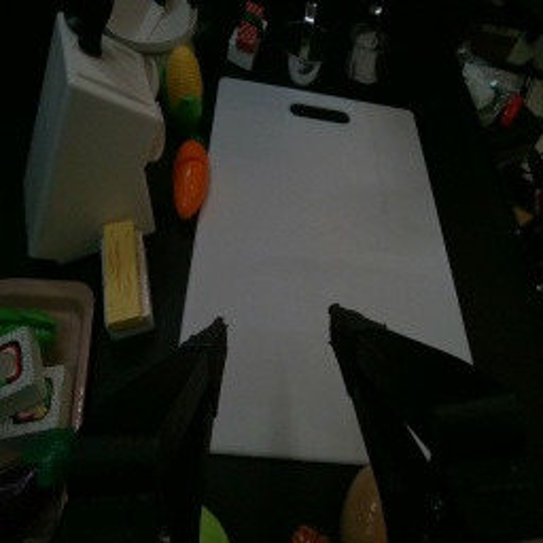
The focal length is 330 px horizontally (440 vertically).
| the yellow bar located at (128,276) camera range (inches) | 11.6 |
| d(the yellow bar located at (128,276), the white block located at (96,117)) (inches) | 4.0 |
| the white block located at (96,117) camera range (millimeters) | 245 |
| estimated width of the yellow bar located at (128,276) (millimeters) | 37 |
